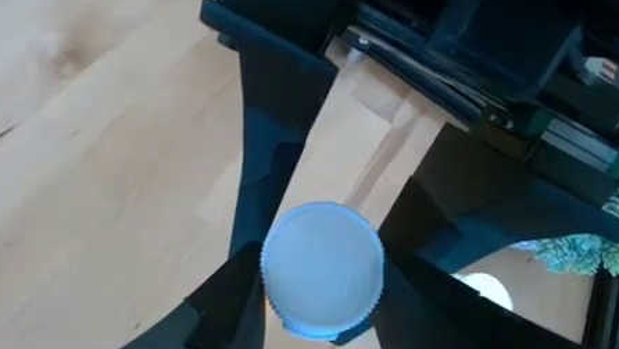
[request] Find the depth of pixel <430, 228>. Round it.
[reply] Maybe 13 cm.
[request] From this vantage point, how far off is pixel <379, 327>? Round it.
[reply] Looks like 10 cm.
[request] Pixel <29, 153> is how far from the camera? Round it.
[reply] Pixel <29, 153> sits about 31 cm away.
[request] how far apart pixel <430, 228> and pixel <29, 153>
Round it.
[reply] Straight line: 30 cm.
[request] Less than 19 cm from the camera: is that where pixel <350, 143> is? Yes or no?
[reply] No.
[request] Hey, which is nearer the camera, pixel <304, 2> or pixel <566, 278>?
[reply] Pixel <304, 2>, it seems.
